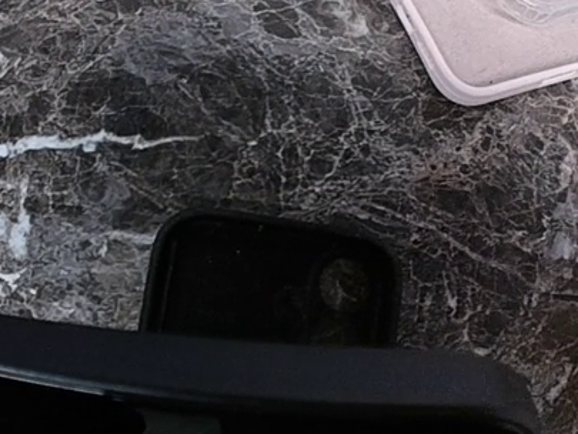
Is pixel (160, 47) nearer the camera than pixel (116, 363), or is it the reverse?
(a) pixel (160, 47) (b) pixel (116, 363)

b

please estimate depth for pixel (267, 194)
(a) 15.7 centimetres (b) 22.0 centimetres (c) 11.2 centimetres (d) 8.0 centimetres

a

Can you tell if pixel (171, 13) is more than 10 centimetres away from the camera?
(a) Yes (b) No

a

How much distance separates the camera from pixel (327, 59)?
(a) 70.0 centimetres (b) 143.3 centimetres (c) 16.7 centimetres (d) 34.2 centimetres

c

